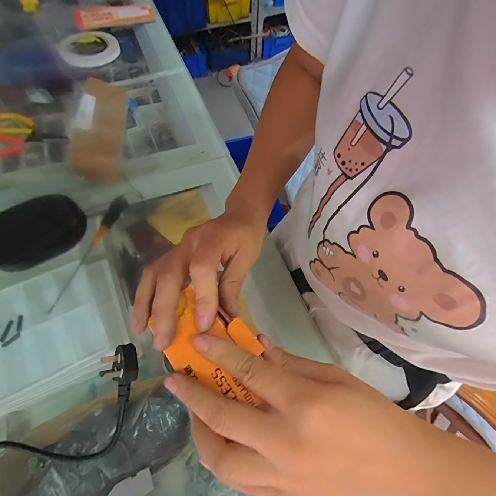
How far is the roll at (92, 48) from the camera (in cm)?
60.6
